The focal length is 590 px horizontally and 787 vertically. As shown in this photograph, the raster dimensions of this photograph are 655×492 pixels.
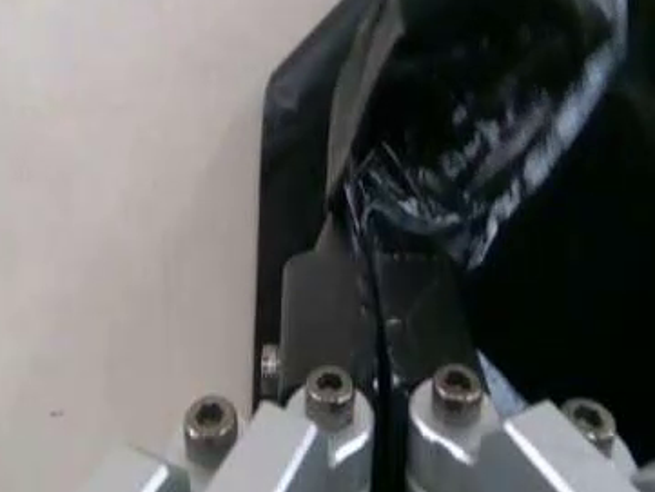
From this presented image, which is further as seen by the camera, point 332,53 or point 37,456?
point 37,456

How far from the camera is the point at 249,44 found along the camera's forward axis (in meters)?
0.260

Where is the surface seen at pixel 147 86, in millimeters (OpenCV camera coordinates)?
(-80, -53, 257)

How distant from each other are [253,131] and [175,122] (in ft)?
0.119

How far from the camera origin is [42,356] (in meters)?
0.298

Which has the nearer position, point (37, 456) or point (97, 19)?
point (97, 19)

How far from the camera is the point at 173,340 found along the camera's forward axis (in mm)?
311

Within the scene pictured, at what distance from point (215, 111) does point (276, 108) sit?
3.0 cm

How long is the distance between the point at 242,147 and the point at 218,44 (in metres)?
0.039

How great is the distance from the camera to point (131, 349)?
30.7cm

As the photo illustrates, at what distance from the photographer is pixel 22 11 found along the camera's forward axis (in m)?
0.234

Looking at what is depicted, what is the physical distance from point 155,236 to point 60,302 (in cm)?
5.5

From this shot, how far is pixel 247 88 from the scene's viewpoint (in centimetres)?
26.7

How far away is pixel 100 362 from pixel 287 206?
0.123m

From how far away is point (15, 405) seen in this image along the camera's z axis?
0.305m

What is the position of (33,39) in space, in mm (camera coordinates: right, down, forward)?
(-123, -65, 239)

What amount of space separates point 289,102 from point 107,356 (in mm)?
143

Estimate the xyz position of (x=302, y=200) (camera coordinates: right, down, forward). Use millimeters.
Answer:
(-12, -16, 268)

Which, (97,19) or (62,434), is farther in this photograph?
(62,434)

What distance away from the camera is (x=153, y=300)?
0.299 metres

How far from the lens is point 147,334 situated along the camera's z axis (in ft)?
1.004
